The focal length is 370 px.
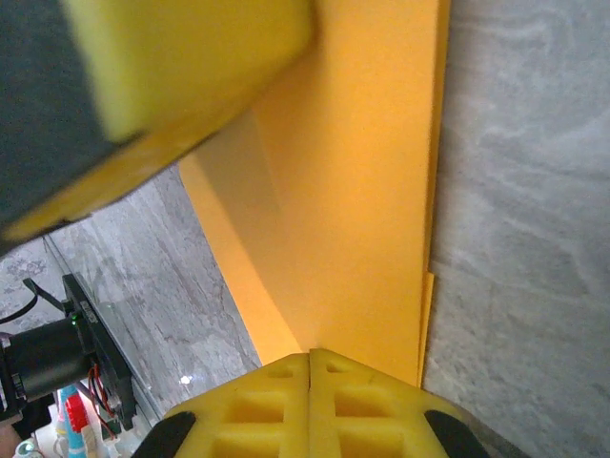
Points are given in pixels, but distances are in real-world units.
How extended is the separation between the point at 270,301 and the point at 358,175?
0.051 metres

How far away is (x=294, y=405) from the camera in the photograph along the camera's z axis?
0.066 meters

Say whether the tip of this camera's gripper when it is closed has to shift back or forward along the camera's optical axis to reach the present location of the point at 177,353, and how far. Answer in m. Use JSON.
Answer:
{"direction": "forward", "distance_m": 0.092}

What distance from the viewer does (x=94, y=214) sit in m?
0.259

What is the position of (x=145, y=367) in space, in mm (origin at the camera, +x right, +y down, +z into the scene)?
(-108, 93, 249)

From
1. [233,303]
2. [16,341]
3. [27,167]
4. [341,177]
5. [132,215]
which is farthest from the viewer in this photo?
[16,341]

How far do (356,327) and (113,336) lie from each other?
11.73 inches

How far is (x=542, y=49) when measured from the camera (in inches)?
1.78

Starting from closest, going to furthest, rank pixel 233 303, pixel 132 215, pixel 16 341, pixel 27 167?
pixel 27 167 < pixel 233 303 < pixel 132 215 < pixel 16 341

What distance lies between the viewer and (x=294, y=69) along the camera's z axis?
0.244 ft

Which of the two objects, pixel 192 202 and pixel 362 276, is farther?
pixel 192 202

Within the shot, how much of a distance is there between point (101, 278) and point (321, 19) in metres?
0.293

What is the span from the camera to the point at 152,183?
0.159 metres

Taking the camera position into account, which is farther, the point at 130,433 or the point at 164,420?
the point at 130,433

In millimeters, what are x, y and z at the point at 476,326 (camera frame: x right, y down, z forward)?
(28, 16, 60)

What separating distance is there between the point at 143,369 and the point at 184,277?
140 mm

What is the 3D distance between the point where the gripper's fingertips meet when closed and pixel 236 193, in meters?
0.052

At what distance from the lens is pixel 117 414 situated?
1.106 ft

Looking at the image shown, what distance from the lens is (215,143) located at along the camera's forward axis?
108 millimetres

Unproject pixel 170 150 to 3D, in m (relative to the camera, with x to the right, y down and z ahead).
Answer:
(-0.026, -0.015, 0.071)

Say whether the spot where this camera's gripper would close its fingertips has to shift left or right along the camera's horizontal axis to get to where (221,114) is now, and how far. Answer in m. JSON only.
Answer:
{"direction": "left", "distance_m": 0.017}

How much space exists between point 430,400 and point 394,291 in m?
0.020

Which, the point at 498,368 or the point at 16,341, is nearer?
the point at 498,368

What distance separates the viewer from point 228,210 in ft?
0.369

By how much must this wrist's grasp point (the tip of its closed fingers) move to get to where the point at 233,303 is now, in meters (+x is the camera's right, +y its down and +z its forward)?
(-0.025, -0.010, 0.032)

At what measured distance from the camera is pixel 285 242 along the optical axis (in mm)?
94

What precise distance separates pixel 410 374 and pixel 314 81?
6.0cm
